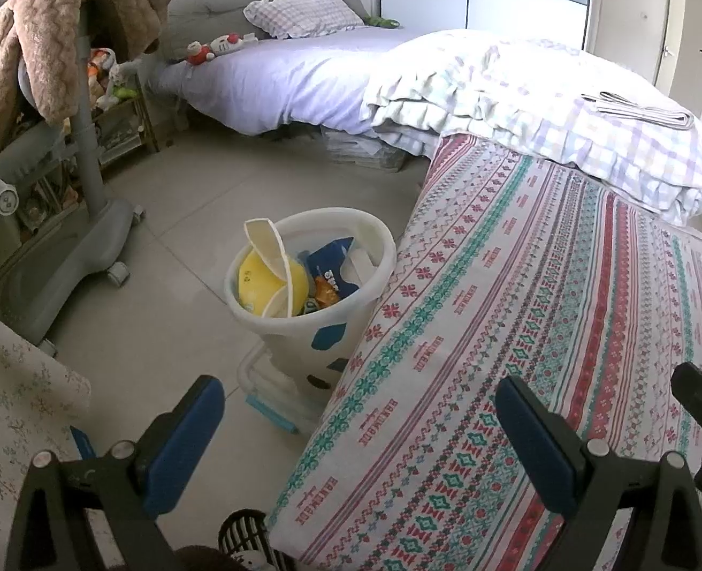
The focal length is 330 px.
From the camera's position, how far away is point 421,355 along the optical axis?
25.2cm

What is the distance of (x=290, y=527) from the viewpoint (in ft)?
0.56

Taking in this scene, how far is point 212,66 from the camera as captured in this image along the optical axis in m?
0.97

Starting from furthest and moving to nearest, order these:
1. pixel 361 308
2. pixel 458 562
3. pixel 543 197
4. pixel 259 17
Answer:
pixel 259 17
pixel 543 197
pixel 361 308
pixel 458 562

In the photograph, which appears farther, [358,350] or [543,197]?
[543,197]

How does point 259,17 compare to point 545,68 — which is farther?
point 259,17

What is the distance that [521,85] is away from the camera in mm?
445

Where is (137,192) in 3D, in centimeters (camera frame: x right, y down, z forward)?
(-84.5, -36.7, 107.1)

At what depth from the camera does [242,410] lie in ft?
1.75

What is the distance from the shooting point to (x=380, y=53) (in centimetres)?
65.1

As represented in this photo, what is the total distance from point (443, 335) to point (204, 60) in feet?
4.42

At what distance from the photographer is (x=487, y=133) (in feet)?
1.62

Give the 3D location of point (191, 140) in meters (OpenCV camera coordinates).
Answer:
(-0.776, -0.702, 1.360)

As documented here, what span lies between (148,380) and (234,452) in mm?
254

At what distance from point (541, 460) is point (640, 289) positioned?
37.7 cm

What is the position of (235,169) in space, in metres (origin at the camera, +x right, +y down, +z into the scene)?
(-0.423, -0.423, 1.104)

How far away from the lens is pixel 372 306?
0.29 m

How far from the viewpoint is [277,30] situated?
123.6 cm

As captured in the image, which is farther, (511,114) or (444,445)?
(511,114)

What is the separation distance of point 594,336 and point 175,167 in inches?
56.89

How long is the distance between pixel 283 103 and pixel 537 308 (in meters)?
0.87

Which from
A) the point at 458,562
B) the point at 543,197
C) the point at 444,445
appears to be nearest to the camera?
the point at 458,562

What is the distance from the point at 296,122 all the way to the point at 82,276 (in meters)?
0.93
